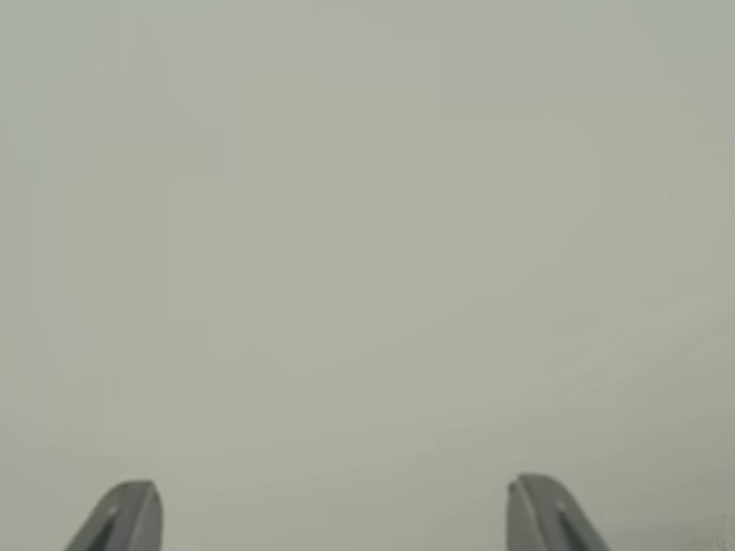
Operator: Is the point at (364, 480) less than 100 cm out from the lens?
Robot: yes
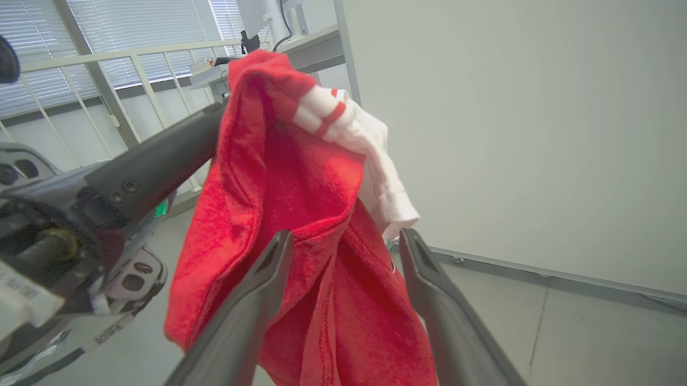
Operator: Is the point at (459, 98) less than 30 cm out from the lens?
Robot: no
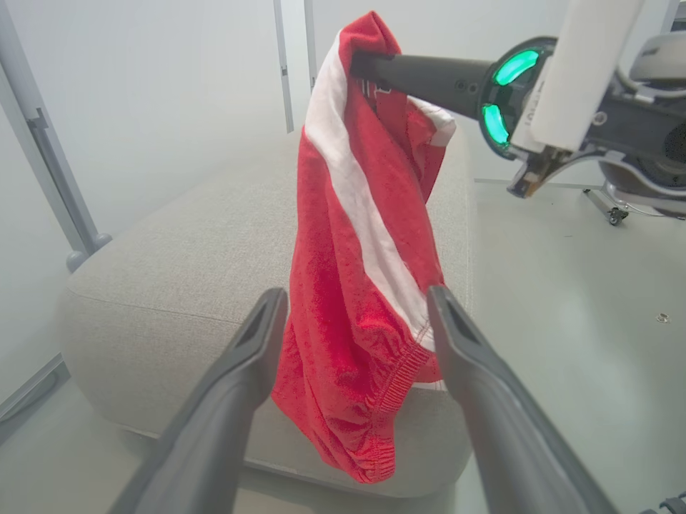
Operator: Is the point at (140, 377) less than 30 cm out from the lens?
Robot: no
